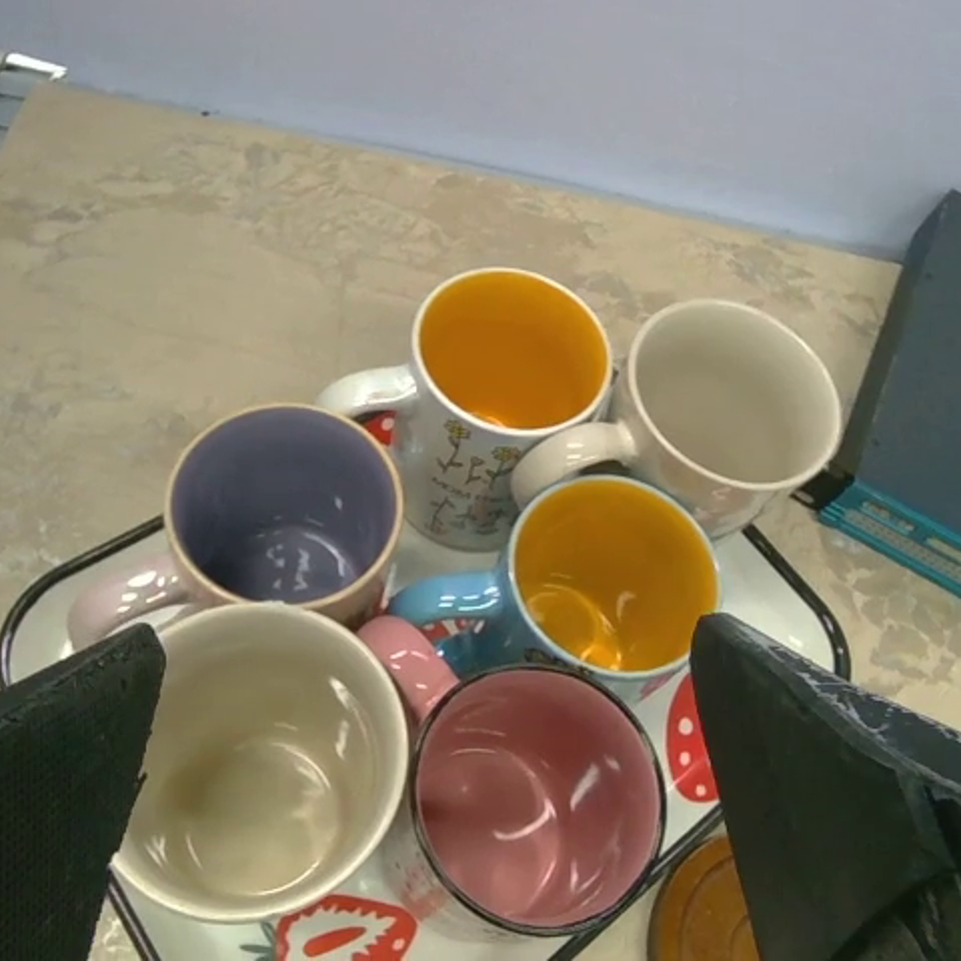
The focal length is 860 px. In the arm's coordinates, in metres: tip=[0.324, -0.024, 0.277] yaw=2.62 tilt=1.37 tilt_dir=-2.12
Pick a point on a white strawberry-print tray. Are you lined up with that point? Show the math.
White strawberry-print tray: at (355, 915)
Where the gripper would land if lowered straight down: (365, 800)
Offset right in the picture ≈ 0.007 m
Offset up in the picture ≈ -0.024 m
Picture right, in the arm's axes = (cos(yaw), sin(yaw)) = (cos(2.62), sin(2.62)) = (-0.867, 0.498)
Picture up, in the arm's axes = (-sin(yaw), cos(yaw)) = (-0.498, -0.867)
Move = offset right × picture right + offset up × picture up = 0.007 × (-0.867, 0.498) + (-0.024) × (-0.498, -0.867) = (0.006, 0.024) m
Goal = tip + move = (0.324, -0.024) + (0.006, 0.024) = (0.330, 0.000) m
Distance to move = √(0.006² + 0.024²) = 0.025 m
Lined up (within 0.02 m)? 0.025 ≥ 0.02, so no
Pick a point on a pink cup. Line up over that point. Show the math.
Pink cup: at (525, 839)
Where the gripper would land if lowered straight down: (365, 800)
Offset right in the picture ≈ 0.075 m
Offset up in the picture ≈ 0.005 m (measured in the arm's xy plane; from this camera angle, the point appears below the landing spot)
Picture right, in the arm's axes = (cos(yaw), sin(yaw)) = (cos(2.62), sin(2.62)) = (-0.867, 0.498)
Picture up, in the arm's axes = (-sin(yaw), cos(yaw)) = (-0.498, -0.867)
Move = offset right × picture right + offset up × picture up = 0.075 × (-0.867, 0.498) + 0.005 × (-0.498, -0.867) = (-0.068, 0.033) m
Goal = tip + move = (0.324, -0.024) + (-0.068, 0.033) = (0.256, 0.009) m
Distance to move = √((-0.068)² + 0.033²) = 0.076 m
Lined up before moving (within 0.02 m)? 0.076 ≥ 0.02, so no
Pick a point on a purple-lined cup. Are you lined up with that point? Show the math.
Purple-lined cup: at (285, 501)
Where the gripper would land if lowered straight down: (365, 800)
Offset right in the picture ≈ -0.040 m
Offset up in the picture ≈ 0.141 m
Picture right, in the arm's axes = (cos(yaw), sin(yaw)) = (cos(2.62), sin(2.62)) = (-0.867, 0.498)
Picture up, in the arm's axes = (-sin(yaw), cos(yaw)) = (-0.498, -0.867)
Move = offset right × picture right + offset up × picture up = -0.040 × (-0.867, 0.498) + 0.141 × (-0.498, -0.867) = (-0.036, -0.142) m
Goal = tip + move = (0.324, -0.024) + (-0.036, -0.142) = (0.288, -0.166) m
Distance to move = √((-0.036)² + (-0.142)²) = 0.146 m
Lined up (within 0.02 m)? 0.146 ≥ 0.02, so no
